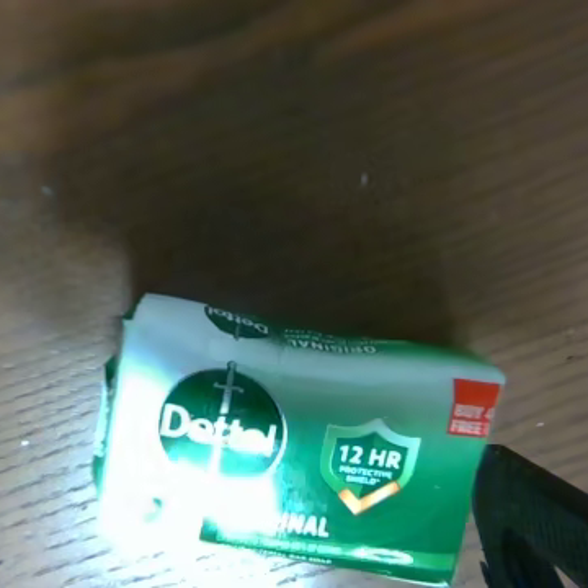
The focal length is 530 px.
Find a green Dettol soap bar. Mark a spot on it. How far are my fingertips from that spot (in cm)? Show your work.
Where the fingertips would meet: pixel (224, 486), depth ≈ 9.5 cm
Green Dettol soap bar: pixel (289, 438), depth ≈ 11.3 cm
Forward = object depth - fingertip depth = 11.3 - 9.5 = 1.8 cm
Right of the fingertips ≈ 1.4 cm
Down from the fingertips ≈ -0.4 cm
Straight-line distance = √(forward² + right² + down²) = √(1.8² + 1.4² + (-0.4)²) = 2.3 cm
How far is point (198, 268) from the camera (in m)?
0.139
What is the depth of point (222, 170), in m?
0.135
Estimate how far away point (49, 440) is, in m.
0.146
